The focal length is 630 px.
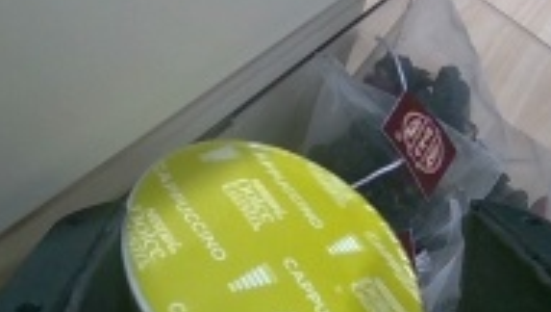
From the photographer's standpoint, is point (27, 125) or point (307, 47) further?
point (307, 47)

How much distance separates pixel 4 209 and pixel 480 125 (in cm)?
13.4

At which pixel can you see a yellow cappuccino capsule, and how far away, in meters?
[269, 275], 0.100 meters

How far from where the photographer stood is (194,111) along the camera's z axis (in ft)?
0.432

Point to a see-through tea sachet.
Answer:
(425,137)

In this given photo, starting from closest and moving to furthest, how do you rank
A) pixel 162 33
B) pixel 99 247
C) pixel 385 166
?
pixel 99 247, pixel 162 33, pixel 385 166

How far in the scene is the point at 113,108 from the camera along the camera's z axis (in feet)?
0.325

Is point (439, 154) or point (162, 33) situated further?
point (439, 154)

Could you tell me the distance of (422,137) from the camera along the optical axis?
15.4 cm

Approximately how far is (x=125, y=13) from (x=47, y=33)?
0.015 m

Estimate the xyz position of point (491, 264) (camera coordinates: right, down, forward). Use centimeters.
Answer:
(3.0, 1.5, 8.9)

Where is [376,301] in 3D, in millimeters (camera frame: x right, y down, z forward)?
(17, 25, 105)

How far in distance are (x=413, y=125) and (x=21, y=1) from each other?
100mm

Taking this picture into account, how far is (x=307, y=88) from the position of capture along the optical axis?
164mm

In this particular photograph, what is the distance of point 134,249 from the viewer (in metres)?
0.084

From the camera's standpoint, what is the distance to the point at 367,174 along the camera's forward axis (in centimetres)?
15.3

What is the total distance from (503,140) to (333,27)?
0.057 m

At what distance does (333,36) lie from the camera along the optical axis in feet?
0.557

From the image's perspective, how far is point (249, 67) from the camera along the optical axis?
0.144 meters
